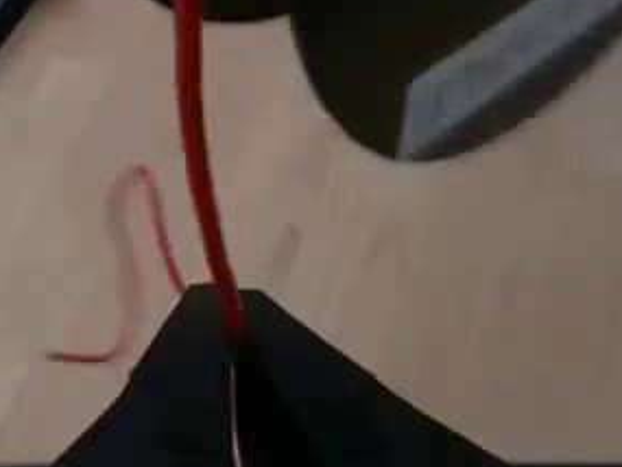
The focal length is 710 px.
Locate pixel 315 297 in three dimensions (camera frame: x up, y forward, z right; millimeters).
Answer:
(-26, 291, 1)

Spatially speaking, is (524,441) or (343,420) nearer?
(343,420)

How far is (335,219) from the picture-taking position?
311 mm

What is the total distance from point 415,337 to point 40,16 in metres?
0.29

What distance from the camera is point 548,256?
0.971 ft

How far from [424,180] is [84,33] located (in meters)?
0.21

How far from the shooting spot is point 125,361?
0.916ft

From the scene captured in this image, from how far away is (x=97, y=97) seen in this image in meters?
0.36

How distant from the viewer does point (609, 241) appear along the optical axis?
0.30 metres

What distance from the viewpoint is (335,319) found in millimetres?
285

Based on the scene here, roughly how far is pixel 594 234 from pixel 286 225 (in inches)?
4.71

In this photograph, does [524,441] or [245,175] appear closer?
[524,441]

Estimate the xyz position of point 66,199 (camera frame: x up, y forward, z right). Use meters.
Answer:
(0.016, 0.325, -0.117)

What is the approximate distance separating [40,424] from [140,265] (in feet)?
0.26

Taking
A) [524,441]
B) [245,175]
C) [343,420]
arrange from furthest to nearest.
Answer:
[245,175] > [524,441] > [343,420]

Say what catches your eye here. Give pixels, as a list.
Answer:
- red cord (197, 132)

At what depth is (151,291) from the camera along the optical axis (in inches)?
11.67

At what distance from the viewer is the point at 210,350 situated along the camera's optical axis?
0.08 meters
